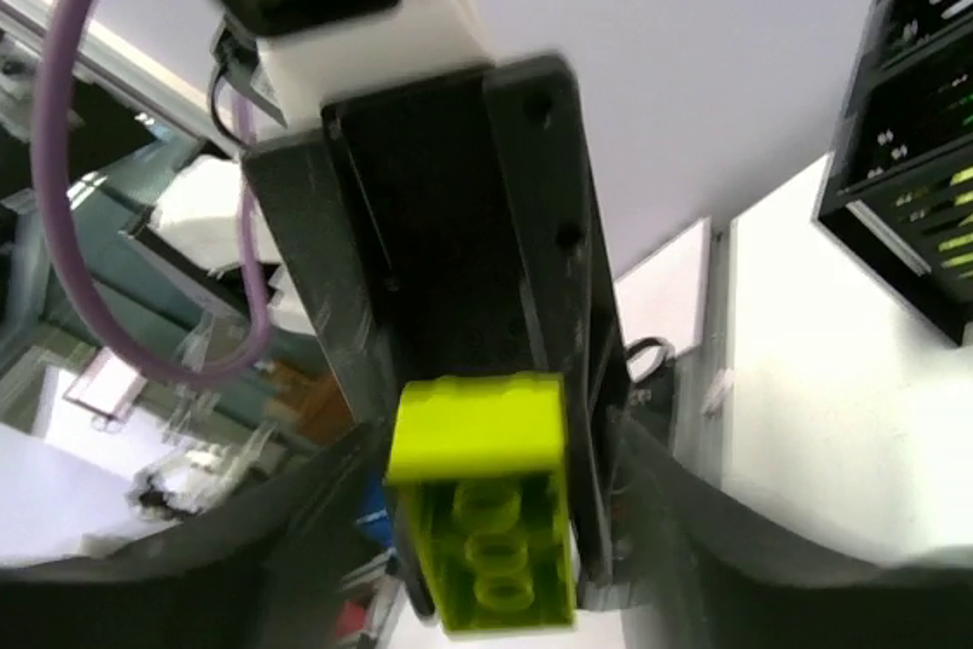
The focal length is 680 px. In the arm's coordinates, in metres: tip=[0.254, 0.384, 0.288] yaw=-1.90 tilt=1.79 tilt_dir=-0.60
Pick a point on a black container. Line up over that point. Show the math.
Black container: pixel (951, 196)
Where the gripper would land: below the image
Error right in the image: about 0.124 m
Error up in the image: about 0.188 m
Image right, in the arm's axes = (cos(yaw), sin(yaw)) = (cos(-1.90), sin(-1.90)) = (-0.323, -0.946)
Image up, in the arm's axes = (-sin(yaw), cos(yaw)) = (0.946, -0.323)
Move = error right * image right + error up * image up = 0.124 * (-0.323, -0.946) + 0.188 * (0.946, -0.323) = (0.138, -0.178) m
Goal = tip + move = (0.254, 0.384) + (0.138, -0.178) = (0.392, 0.206) m
Length of the move = sqrt(0.138^2 + (-0.178)^2) = 0.225 m
Already lined up (within 0.02 m)? 0.225 >= 0.02, so no
